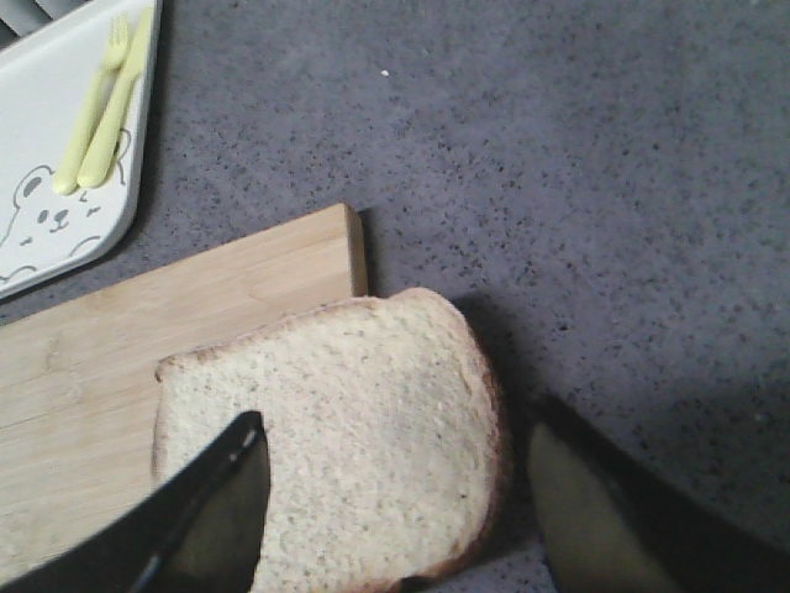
Looking at this photo, what's the depth of the wooden cutting board at pixel (78,361), in inches? Answer in JSON.

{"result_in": 12.2}

How far from the tips of my gripper is the bread at pixel (374,389), in inches? Answer in JSON.

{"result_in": 3.9}

